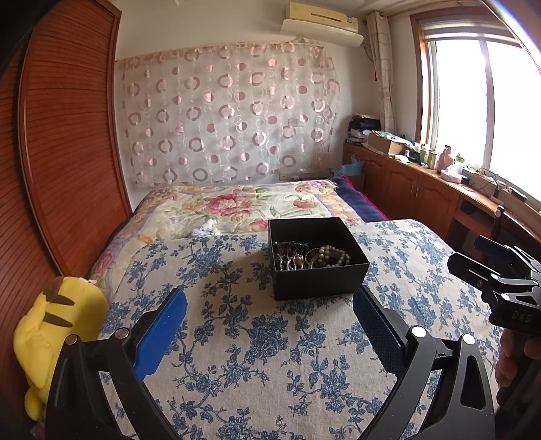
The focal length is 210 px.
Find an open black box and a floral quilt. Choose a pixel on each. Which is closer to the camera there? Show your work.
Open black box: pixel (318, 271), depth ≈ 24.3 cm
Floral quilt: pixel (243, 206), depth ≈ 118.8 cm
Comparison: 24.3 < 118.8
Closer to the camera: open black box
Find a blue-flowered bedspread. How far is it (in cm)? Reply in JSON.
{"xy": [257, 342], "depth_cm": 21.9}
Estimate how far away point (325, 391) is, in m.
0.162
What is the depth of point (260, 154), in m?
2.058
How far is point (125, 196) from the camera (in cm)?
109.6
